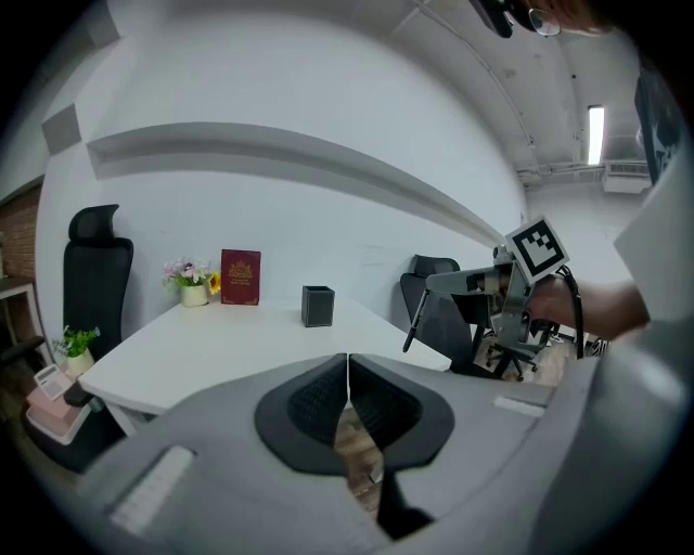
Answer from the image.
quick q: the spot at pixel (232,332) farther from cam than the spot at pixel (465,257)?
No.
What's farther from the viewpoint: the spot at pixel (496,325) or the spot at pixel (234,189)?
spot at pixel (234,189)
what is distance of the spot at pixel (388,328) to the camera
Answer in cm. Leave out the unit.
53.2
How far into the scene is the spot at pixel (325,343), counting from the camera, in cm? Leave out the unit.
40.6
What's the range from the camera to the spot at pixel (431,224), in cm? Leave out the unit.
109.5
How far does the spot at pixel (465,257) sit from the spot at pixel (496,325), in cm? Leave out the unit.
152.8
